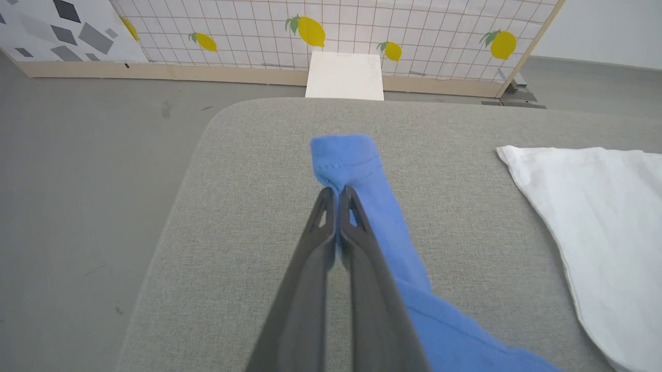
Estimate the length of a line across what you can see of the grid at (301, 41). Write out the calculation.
Real span ≈ 125.2 cm
Opposite edges: (139, 41), (532, 41)
Apparent span = 532 - 139 = 393 px
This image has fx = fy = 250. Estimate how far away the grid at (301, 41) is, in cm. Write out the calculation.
Distance = focal length * real span / apparent span = 250 * 125.2 / 393 = 79.6 cm
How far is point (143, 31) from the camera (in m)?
0.785
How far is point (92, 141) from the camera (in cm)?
82.1
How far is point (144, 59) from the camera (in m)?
0.876
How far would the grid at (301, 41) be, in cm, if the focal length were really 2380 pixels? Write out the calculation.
Distance = focal length * real span / apparent span = 2380 * 125.2 / 393 = 758.2 cm
